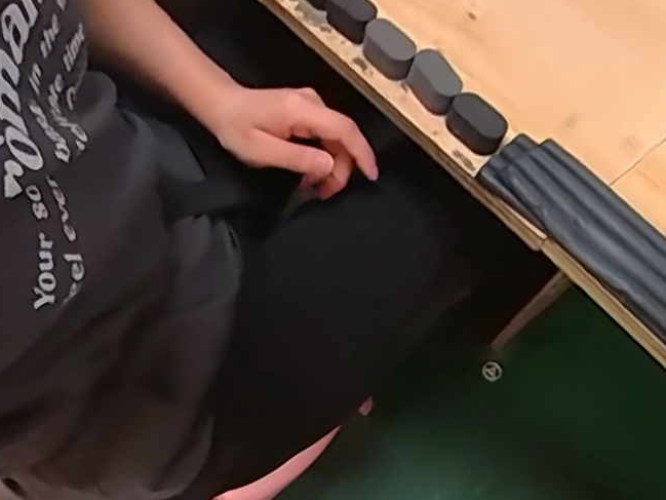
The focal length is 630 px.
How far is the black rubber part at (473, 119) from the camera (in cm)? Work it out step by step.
Endpoints: (451, 103), (500, 144)
Physical span: about 3.8 cm
Apparent span = sqrt((500 - 451)^2 + (144 - 103)^2) = 64 px
Depth = focal length * physical span / apparent span = 630 * 3.8 / 64 = 37.4 cm
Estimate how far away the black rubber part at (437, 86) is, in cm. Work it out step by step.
Endpoints: (414, 57), (451, 105)
Physical span: about 3.7 cm
Apparent span = sqrt((451 - 414)^2 + (105 - 57)^2) = 61 px
Depth = focal length * physical span / apparent span = 630 * 3.7 / 61 = 38.2 cm
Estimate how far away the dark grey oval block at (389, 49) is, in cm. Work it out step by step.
Endpoints: (365, 28), (410, 68)
Physical span: about 3.8 cm
Apparent span = sqrt((410 - 365)^2 + (68 - 28)^2) = 60 px
Depth = focal length * physical span / apparent span = 630 * 3.8 / 60 = 39.9 cm
